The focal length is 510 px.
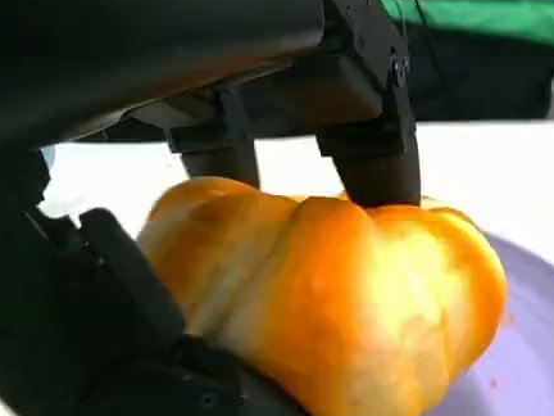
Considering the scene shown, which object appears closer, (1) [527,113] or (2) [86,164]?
(2) [86,164]

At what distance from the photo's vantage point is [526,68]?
0.808m

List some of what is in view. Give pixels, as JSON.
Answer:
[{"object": "bread", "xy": [332, 302]}]

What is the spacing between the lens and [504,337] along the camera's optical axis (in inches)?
9.45

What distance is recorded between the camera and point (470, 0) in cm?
77.3

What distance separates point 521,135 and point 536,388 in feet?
1.228

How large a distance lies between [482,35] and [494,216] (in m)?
0.538

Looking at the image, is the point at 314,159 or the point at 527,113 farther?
the point at 527,113

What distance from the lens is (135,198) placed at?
1.269 feet

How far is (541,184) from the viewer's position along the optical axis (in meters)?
0.409

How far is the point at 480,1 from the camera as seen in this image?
0.770 m

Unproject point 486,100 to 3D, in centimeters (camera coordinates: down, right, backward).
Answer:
(-18.7, 36.3, -83.6)

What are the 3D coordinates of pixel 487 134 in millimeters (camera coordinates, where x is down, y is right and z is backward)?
(-79, 226, -519)

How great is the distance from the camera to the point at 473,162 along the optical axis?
1.476 ft

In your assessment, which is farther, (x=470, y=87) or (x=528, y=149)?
(x=470, y=87)

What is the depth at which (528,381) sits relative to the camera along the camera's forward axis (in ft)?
0.701

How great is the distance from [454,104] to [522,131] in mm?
327

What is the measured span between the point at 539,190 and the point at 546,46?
1.716 feet
